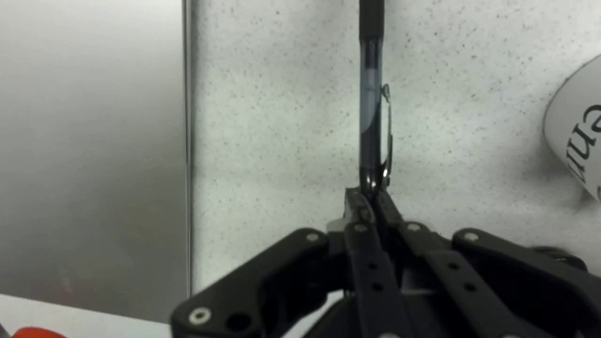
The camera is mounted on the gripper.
- farther from lens, the white speckled countertop at (281,117) or the black pen at (371,108): the white speckled countertop
- true distance the surface at (6,115) to the black pen at (371,108): 24.5 centimetres
- the closed grey laptop at (93,141) camera depth: 23.9 centimetres
- viewer distance to the surface at (478,211): 26.2 centimetres
- distant one of the surface at (507,226), the surface at (490,24): the surface at (507,226)
- the surface at (426,320) depth: 8.6 centimetres
